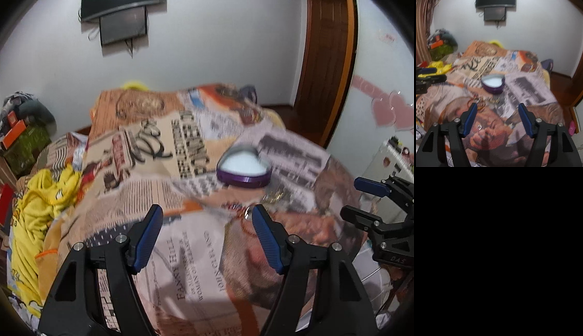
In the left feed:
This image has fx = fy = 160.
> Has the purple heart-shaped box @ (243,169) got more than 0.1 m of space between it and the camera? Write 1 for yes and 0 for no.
1
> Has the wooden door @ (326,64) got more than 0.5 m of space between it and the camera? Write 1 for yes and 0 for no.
1
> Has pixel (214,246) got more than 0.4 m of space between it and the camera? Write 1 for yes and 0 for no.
0
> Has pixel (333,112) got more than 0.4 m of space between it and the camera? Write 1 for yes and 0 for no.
1
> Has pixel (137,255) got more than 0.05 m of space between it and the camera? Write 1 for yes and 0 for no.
1
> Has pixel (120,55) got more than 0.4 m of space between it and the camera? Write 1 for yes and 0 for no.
1
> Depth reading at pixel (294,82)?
1.794 m.
